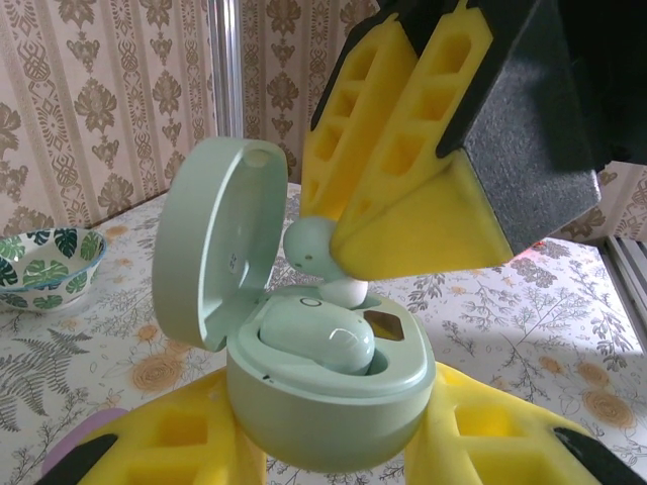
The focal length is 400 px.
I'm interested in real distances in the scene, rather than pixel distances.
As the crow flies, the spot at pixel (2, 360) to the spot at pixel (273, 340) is 16 inches.
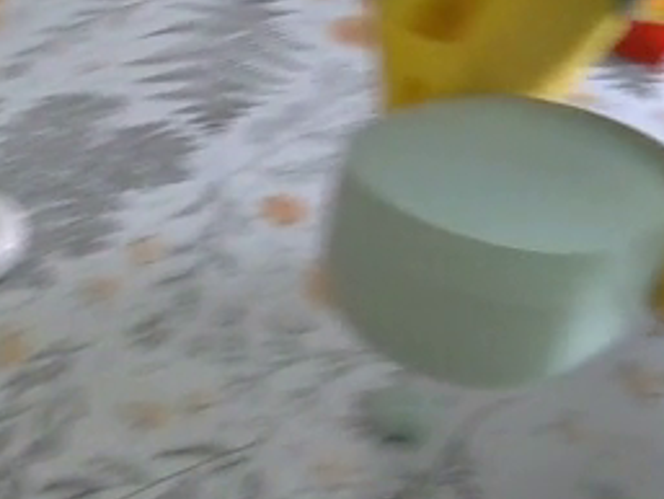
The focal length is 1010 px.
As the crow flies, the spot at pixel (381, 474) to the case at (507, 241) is 10 inches.
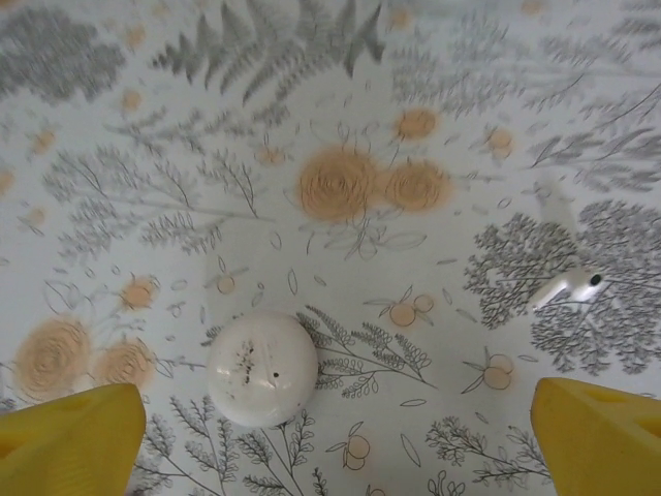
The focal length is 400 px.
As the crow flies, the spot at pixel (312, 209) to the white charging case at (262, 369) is 3 inches.
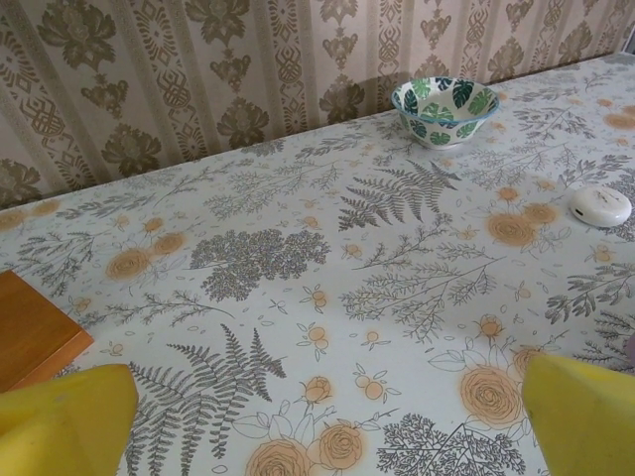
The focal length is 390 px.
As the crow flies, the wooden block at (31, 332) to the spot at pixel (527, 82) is 28 inches.
